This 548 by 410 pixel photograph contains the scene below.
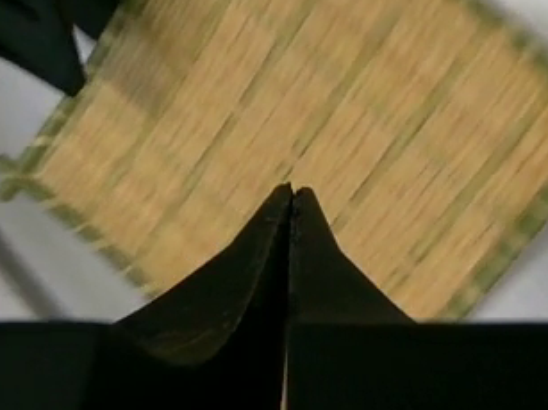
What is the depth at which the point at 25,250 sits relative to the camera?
1.328 feet

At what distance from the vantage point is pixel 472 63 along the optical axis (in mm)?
262

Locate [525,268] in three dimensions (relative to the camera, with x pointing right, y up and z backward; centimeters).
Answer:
(9.8, -2.5, -27.2)

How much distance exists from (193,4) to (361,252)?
136 mm

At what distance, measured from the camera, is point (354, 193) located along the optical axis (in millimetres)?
298

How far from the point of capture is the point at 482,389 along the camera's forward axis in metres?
0.033

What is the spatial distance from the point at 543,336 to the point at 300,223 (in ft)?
0.284

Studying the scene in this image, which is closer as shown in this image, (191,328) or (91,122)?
(191,328)

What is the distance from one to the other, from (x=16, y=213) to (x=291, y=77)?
0.192 meters

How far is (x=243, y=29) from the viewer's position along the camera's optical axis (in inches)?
12.14

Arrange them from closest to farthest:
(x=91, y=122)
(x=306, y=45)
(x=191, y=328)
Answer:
1. (x=191, y=328)
2. (x=306, y=45)
3. (x=91, y=122)

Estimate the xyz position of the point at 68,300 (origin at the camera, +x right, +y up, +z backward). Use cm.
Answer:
(-11.0, -5.0, -39.6)

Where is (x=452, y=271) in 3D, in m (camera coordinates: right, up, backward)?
(0.072, -0.027, -0.284)

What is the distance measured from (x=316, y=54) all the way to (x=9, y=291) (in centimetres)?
23.2

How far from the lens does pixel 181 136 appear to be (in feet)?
1.102

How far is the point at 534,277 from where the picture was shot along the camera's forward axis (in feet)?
0.890

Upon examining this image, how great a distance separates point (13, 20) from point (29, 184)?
12.9 cm

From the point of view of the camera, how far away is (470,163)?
27.0cm

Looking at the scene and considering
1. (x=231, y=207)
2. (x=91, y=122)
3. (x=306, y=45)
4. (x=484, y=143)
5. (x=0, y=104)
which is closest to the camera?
(x=484, y=143)

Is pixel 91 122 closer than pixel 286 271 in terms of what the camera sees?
No

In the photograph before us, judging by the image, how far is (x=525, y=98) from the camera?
0.256 m

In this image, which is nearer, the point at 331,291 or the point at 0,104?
the point at 331,291

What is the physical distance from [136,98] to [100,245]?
0.081 m
